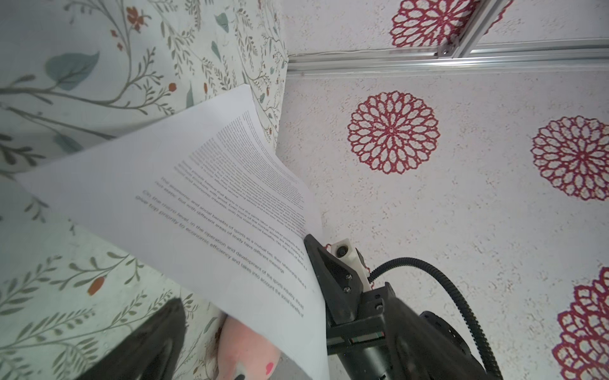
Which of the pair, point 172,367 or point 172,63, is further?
point 172,63

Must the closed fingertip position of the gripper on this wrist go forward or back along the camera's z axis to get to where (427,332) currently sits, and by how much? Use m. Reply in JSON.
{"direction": "back", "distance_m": 0.025}

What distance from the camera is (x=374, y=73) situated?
1.808ft

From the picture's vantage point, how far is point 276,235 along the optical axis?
0.656 feet

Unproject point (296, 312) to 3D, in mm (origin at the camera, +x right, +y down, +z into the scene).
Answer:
(7, 88, 160)

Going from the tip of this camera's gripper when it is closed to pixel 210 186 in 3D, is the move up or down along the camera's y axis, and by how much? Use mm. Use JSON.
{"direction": "up", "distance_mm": 52}

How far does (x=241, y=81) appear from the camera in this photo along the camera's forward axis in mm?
304

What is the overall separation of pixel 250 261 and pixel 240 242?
0.052 ft

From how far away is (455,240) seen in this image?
0.433m

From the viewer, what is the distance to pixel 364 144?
520 mm

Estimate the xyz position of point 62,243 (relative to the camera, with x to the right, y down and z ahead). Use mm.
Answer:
(-122, 29, 116)

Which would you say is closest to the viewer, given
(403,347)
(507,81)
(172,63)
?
(403,347)

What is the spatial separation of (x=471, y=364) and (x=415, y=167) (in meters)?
0.499

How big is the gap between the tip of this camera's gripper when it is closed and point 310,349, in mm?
83

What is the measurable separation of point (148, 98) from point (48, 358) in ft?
0.524

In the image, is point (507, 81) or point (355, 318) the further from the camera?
point (507, 81)

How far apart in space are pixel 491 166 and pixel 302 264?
502 mm

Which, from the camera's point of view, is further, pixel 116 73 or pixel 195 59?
pixel 195 59

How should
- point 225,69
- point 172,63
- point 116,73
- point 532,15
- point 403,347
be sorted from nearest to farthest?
point 403,347, point 116,73, point 172,63, point 225,69, point 532,15

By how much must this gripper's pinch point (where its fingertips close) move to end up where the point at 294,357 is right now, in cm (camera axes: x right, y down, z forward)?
(0.6, 5.2, 4.3)

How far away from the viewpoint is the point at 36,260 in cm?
10.6

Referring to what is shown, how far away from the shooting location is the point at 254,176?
25.1 centimetres

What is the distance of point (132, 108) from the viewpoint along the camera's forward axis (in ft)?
0.491

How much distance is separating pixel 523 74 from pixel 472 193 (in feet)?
0.935

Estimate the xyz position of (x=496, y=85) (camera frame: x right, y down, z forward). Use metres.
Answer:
(0.481, -0.219, 0.485)

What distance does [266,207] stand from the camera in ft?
0.732

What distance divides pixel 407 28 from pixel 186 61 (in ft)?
1.667
